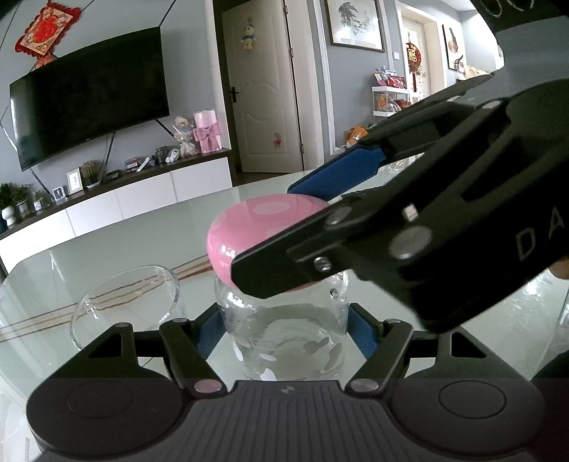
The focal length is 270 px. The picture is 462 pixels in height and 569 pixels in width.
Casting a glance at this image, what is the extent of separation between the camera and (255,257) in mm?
92

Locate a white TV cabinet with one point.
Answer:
(142, 199)

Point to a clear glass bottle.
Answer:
(285, 334)

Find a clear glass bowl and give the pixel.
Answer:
(125, 306)

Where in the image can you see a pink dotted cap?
(256,227)

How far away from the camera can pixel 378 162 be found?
10.8 centimetres
